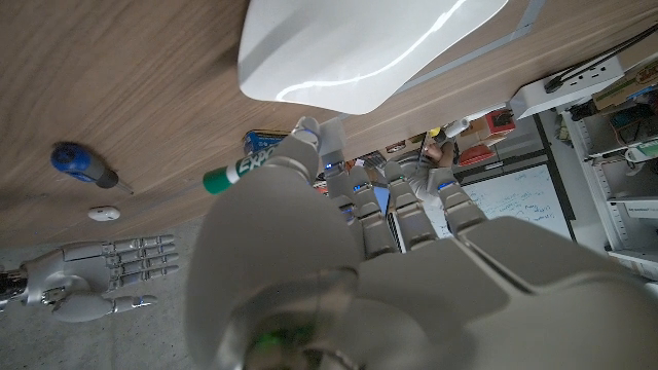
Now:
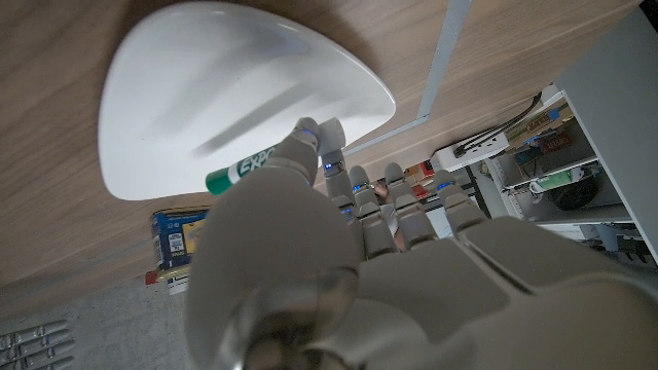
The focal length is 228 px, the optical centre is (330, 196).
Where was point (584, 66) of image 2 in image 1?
out of view
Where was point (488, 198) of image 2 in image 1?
[564, 169]
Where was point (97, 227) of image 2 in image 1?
[205, 141]
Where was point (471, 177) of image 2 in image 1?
[544, 142]
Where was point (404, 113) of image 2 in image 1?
[507, 17]
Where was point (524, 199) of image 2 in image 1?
[615, 170]
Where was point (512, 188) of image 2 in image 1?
[600, 156]
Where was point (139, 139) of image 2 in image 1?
[275, 18]
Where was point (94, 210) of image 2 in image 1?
[209, 119]
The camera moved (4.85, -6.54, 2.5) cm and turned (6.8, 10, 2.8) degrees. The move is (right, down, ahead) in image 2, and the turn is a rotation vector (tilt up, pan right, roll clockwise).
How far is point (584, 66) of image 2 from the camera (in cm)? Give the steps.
In image 1: out of view, so can't triangulate
Depth by eye ≈ 102.3 cm
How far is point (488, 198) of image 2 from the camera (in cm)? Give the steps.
In image 1: (564, 169)
Lens distortion: small
Corrected for the turn = (564, 169) rotated by (-6.8, -10, -2.8) degrees = (492, 189)
Shift in y = 189 − 198 = -9 px, too small to triangulate
Depth by eye ≈ 195.6 cm
